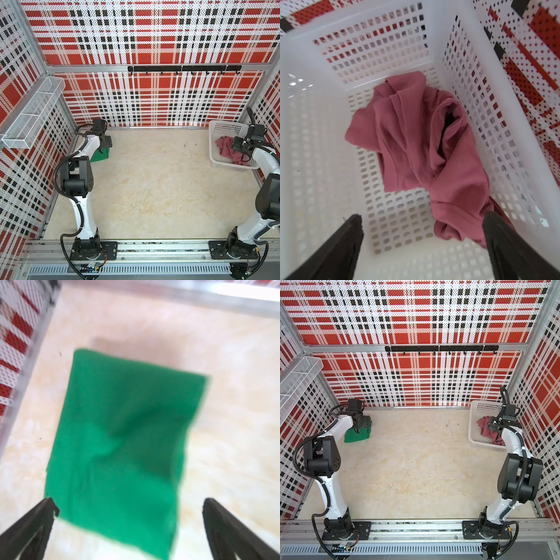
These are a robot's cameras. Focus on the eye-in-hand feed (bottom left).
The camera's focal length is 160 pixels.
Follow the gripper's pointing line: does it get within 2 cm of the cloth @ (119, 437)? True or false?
true

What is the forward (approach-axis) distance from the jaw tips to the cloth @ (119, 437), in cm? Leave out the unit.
6.6

